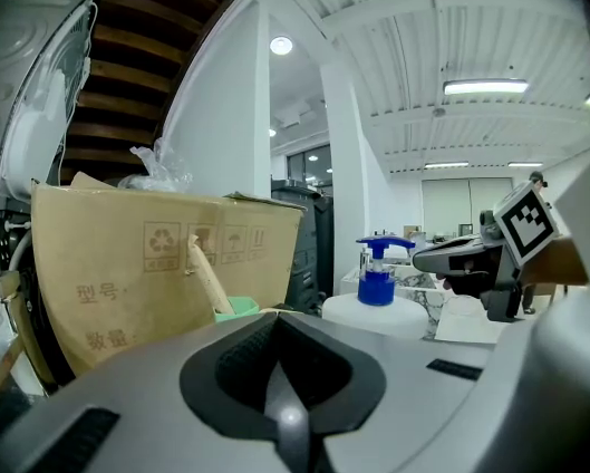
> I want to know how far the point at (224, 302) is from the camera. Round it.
It's roughly 0.21 m from the lens.
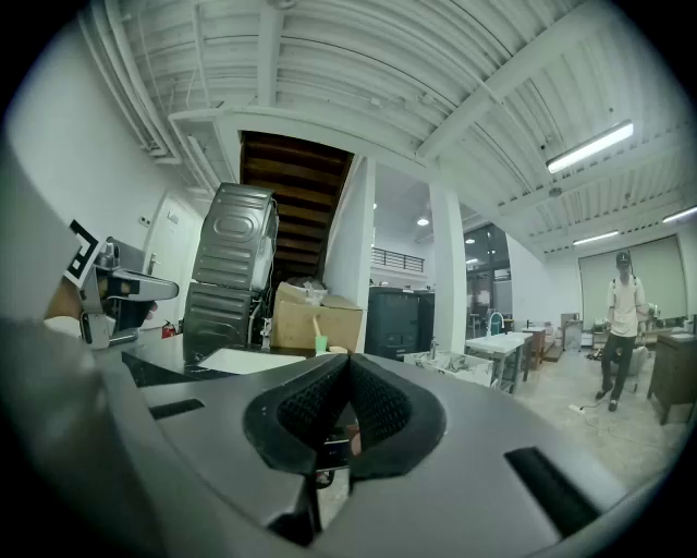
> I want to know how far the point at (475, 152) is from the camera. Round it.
It's roughly 1.39 m from the lens.
